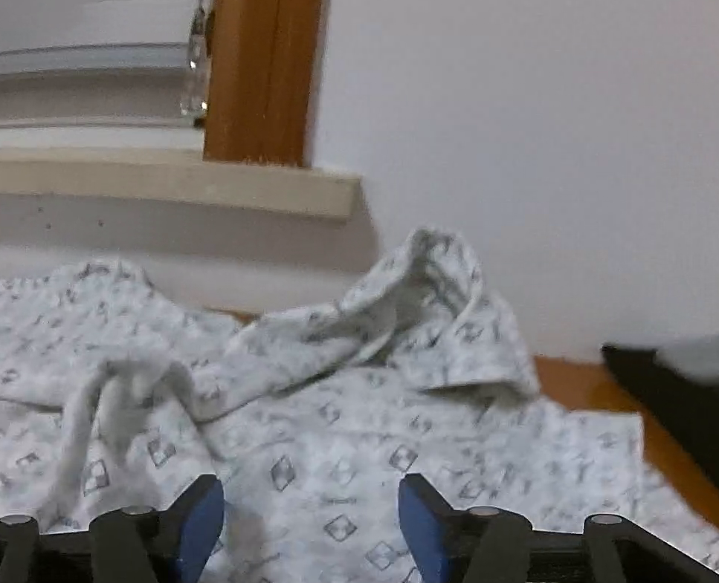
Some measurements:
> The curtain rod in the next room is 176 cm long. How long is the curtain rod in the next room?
176 cm
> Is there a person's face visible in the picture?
No, there is no face visible in the picture.
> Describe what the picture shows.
A crumpled white cloth with a diamond pattern lies in front of a pale wall with a wooden window frame and sill, with two dark gripper fingers at the bottom edge.
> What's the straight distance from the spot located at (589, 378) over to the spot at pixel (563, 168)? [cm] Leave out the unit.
15.5
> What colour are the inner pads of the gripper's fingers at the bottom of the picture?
The inner pads of the gripper's fingers are blue.
